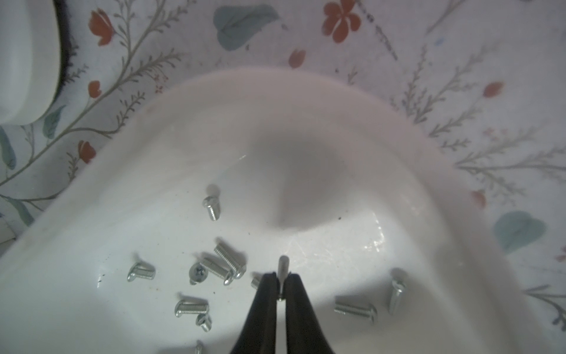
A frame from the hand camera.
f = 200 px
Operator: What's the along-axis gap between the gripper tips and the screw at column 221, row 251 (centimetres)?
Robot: 3 cm.
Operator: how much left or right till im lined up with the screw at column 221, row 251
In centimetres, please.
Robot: Left: 4 cm.
